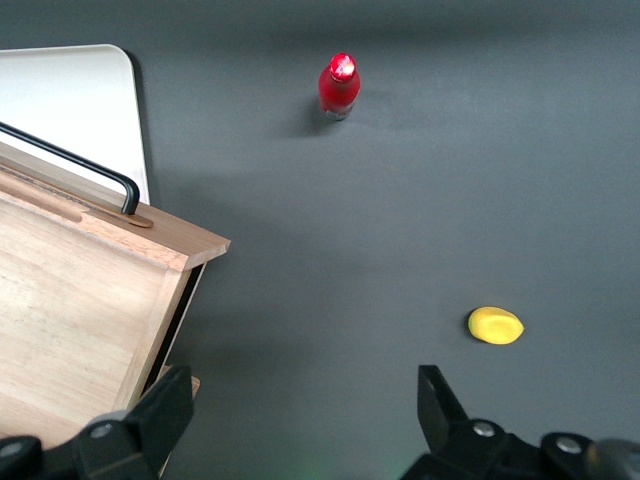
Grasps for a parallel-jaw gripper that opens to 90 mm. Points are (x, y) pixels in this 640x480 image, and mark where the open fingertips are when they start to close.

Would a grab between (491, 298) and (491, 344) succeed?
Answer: Yes

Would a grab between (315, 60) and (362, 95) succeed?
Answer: Yes

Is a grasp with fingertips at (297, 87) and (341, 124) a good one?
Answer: No

